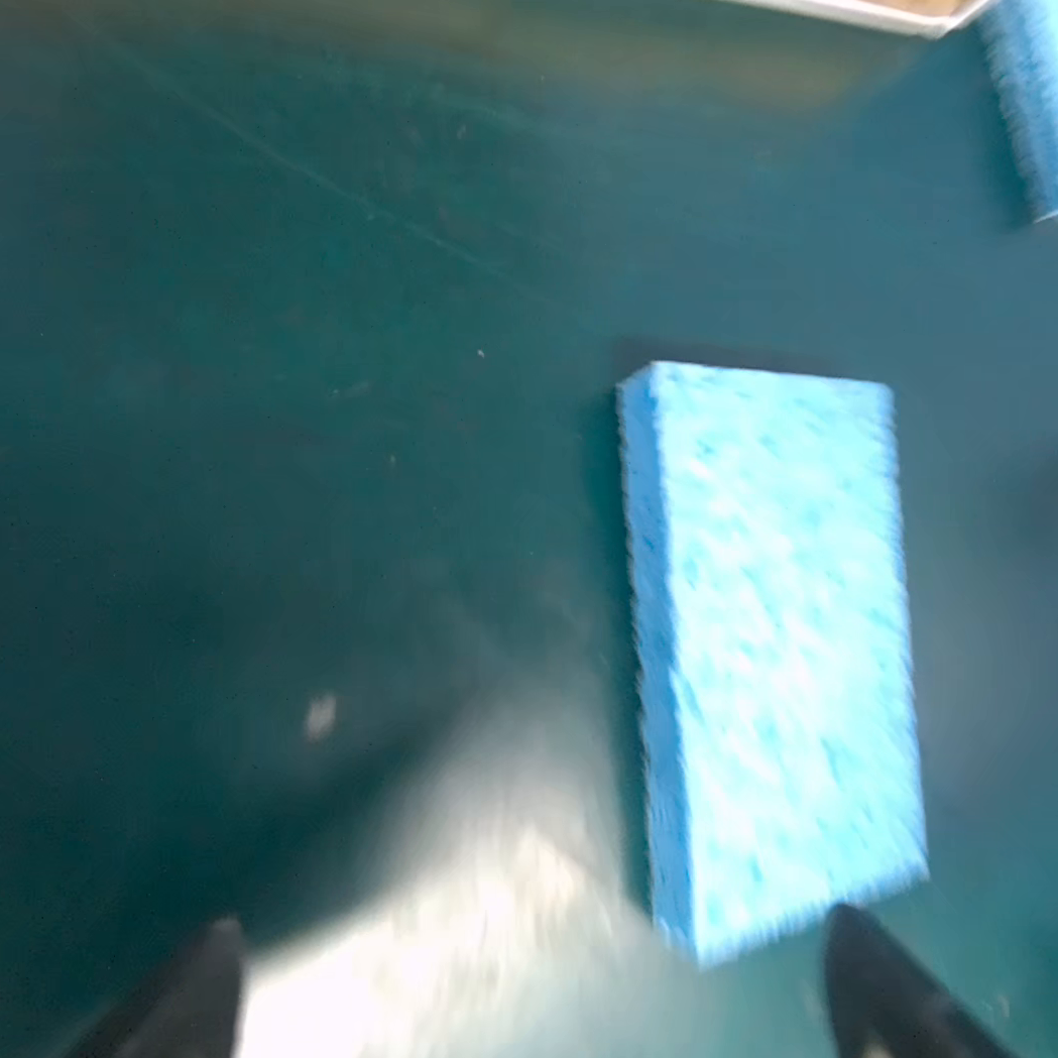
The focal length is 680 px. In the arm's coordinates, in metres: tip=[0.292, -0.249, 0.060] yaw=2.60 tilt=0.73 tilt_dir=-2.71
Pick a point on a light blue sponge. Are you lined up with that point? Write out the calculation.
Light blue sponge: pixel (763, 508)
Spot straight below the gripper: (418, 842)
Error right in the picture: about 0.081 m
Error up in the picture: about 0.066 m
Picture right, in the arm's axes = (cos(yaw), sin(yaw)) = (cos(2.60), sin(2.60)) = (-0.857, 0.516)
Picture up, in the arm's axes = (-sin(yaw), cos(yaw)) = (-0.516, -0.857)
Move = error right * picture right + error up * picture up = 0.081 * (-0.857, 0.516) + 0.066 * (-0.516, -0.857) = (-0.103, -0.015) m
Goal = tip + move = (0.292, -0.249) + (-0.103, -0.015) = (0.189, -0.264) m
Distance to move = sqrt((-0.103)^2 + (-0.015)^2) = 0.104 m
Lined up (within 0.02 m)? 0.104 >= 0.02, so no
